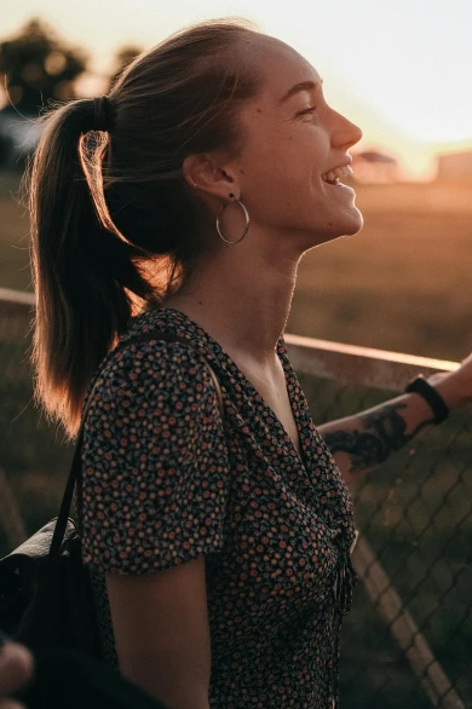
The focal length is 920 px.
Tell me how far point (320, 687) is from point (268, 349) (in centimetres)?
75

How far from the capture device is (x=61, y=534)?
5.69 feet

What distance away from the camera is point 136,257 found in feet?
6.98

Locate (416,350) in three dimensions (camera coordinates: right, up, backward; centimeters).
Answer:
(228, 5, -1154)

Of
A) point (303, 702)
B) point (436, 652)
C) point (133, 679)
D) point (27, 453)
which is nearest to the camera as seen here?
point (133, 679)

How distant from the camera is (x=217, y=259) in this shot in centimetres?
202

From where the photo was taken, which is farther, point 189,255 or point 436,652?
point 436,652

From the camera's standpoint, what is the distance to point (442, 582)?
464cm

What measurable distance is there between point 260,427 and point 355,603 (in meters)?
2.93

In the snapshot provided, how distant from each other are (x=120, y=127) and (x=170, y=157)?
142 mm

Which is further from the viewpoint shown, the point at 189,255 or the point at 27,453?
the point at 27,453

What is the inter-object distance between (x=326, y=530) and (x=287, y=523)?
5.0 inches

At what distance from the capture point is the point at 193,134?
6.50ft

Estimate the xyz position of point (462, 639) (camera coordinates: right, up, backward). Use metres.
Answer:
(1.00, -1.25, -4.03)

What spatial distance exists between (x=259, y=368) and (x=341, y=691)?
2263 mm

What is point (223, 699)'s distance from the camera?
1.80m

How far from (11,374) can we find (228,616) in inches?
323

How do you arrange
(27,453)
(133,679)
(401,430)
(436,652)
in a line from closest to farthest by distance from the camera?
(133,679)
(401,430)
(436,652)
(27,453)

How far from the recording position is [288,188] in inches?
77.9

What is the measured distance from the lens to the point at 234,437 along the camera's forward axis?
1732 millimetres

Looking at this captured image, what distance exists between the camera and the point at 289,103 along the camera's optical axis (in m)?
2.00

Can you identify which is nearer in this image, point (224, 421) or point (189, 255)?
point (224, 421)

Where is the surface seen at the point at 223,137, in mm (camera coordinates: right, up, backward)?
(-27, 467, -1986)
